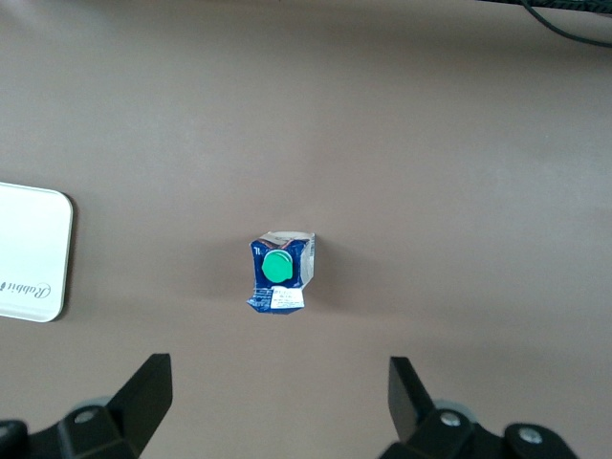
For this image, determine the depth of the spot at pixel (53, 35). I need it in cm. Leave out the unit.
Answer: 59.0
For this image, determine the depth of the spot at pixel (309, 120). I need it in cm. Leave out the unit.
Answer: 57.4
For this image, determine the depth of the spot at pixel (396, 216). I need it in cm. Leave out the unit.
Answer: 57.5
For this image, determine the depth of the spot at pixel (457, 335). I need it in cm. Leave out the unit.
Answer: 58.0
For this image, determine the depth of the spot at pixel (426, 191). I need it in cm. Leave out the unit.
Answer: 57.0
